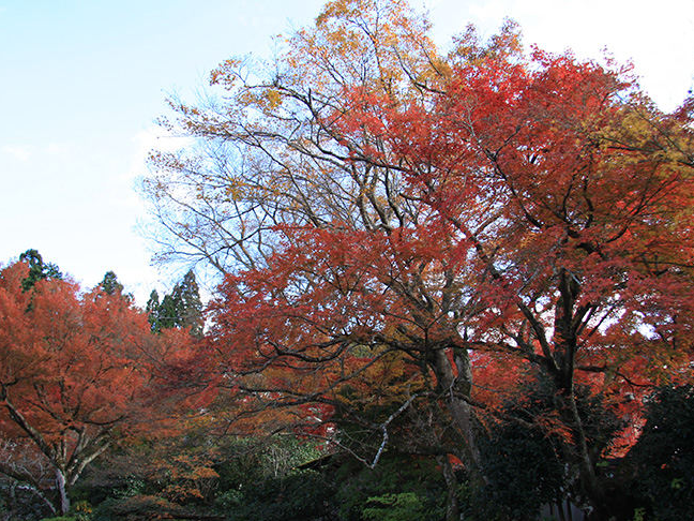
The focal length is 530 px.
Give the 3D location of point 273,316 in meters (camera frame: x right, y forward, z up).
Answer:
(-0.99, 7.10, -0.75)

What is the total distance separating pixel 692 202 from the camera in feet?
19.2

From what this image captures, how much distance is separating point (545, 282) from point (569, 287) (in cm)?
28

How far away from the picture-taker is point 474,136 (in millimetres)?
6505

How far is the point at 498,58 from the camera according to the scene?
9.35m

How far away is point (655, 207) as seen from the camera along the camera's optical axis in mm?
6000

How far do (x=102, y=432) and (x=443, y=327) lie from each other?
43.7 feet

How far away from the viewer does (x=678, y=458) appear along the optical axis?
216 inches

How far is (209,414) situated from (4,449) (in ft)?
31.6

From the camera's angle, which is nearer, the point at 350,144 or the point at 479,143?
the point at 479,143

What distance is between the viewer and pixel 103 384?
1568 centimetres

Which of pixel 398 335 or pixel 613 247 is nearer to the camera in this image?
pixel 613 247

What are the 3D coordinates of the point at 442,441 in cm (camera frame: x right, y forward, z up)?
(164, 926, -311)

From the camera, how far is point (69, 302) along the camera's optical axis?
55.3 feet

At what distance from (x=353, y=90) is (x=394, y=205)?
2142 millimetres

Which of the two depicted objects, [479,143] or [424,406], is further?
[424,406]

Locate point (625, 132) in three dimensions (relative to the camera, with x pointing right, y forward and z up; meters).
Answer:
(2.78, 5.46, 1.28)

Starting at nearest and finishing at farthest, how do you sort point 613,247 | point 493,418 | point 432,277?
point 613,247 < point 493,418 < point 432,277

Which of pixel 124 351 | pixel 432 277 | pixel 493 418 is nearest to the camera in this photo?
pixel 493 418

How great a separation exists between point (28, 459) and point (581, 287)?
58.0ft

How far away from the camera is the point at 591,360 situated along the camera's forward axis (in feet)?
24.9

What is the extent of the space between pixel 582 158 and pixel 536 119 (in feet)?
2.30

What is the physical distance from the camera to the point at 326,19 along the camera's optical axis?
1029cm
